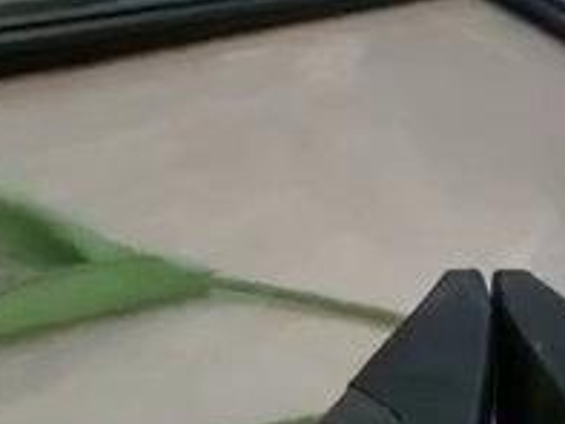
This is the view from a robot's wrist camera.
Operator: What's the depth of the surface at column 554, row 310 in this frame?
Robot: The depth is 9.1 centimeters.
Operator: Estimate the camera's range to the surface at column 4, row 121.
Robot: It's roughly 41.2 centimeters from the lens.
Operator: dist the surface at column 554, row 310 to the surface at column 385, row 73?
Robot: Around 50.3 centimeters.
